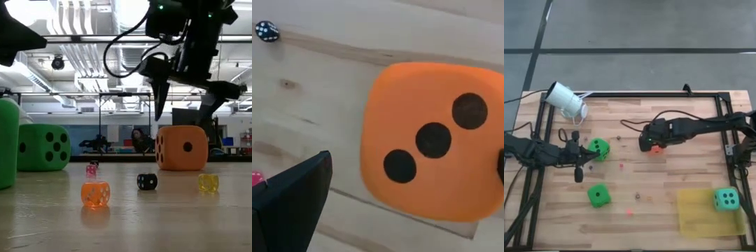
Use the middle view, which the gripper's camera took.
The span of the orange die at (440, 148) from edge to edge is 7 cm.
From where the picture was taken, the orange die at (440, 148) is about 11 cm away.
